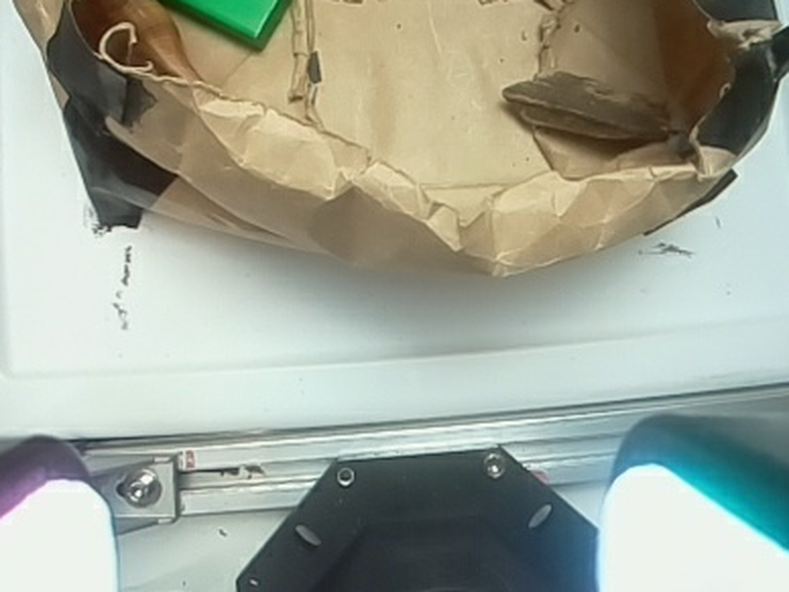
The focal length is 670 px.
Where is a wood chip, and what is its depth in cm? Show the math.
Pixel: (590, 110)
Endpoints: (583, 137), (597, 80)
Apparent size = √((597 − 583)² + (137 − 80)²) = 59 px
Real size ≈ 2.4 cm
Depth = focal length × real size ÷ apparent size = 670 × 2.4 ÷ 59 = 27.3 cm
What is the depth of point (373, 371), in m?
0.295
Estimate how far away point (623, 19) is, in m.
0.296
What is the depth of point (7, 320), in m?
0.305
